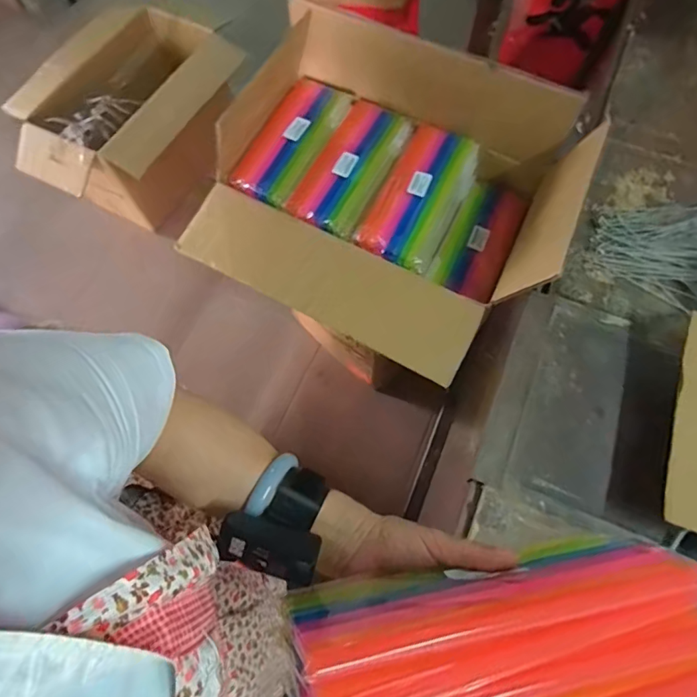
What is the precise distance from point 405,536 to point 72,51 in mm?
1754

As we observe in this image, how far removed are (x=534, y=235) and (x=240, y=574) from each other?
0.626 metres

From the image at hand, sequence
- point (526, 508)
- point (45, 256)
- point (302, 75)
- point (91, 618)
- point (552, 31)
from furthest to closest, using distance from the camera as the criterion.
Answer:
1. point (45, 256)
2. point (552, 31)
3. point (302, 75)
4. point (526, 508)
5. point (91, 618)

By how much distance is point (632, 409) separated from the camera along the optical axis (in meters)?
0.593

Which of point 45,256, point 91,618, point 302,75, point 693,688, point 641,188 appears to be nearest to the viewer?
point 91,618

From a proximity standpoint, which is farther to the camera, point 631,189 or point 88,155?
point 88,155

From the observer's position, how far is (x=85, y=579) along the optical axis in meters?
0.182

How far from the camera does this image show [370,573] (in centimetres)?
32.6

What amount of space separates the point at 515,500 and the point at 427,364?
234 mm

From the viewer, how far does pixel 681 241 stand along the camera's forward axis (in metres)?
0.653

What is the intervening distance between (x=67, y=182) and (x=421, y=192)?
3.561ft

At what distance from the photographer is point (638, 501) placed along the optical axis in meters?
0.529

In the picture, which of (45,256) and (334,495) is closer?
(334,495)

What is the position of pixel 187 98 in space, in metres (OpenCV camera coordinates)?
(-0.477, -0.741, 1.347)

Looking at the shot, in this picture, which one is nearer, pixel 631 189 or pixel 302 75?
pixel 631 189

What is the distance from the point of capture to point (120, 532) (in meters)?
0.192

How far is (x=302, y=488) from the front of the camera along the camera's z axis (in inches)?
13.77

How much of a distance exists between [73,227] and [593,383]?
1514 millimetres

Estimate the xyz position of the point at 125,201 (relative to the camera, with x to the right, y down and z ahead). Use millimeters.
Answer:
(-689, -453, 1401)

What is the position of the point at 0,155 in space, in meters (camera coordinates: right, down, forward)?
(-1.256, -0.696, 1.638)

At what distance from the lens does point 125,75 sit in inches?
54.82

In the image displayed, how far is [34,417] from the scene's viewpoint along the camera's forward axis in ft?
0.589

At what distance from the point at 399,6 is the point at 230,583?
1.398m
